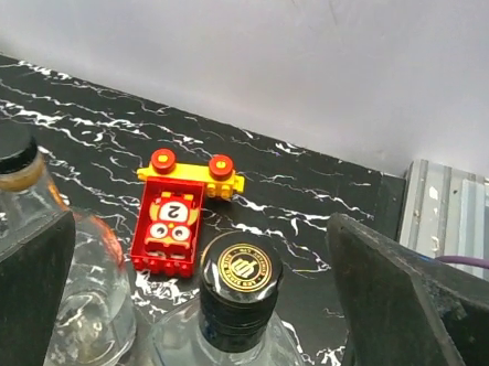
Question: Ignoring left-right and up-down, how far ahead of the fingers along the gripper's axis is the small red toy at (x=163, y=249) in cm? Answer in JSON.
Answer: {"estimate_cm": 14}

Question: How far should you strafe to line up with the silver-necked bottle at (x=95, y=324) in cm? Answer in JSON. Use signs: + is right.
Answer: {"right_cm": -8}

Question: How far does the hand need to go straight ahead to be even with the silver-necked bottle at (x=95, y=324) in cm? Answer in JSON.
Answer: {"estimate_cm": 4}

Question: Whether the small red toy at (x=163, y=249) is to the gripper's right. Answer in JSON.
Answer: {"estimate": false}

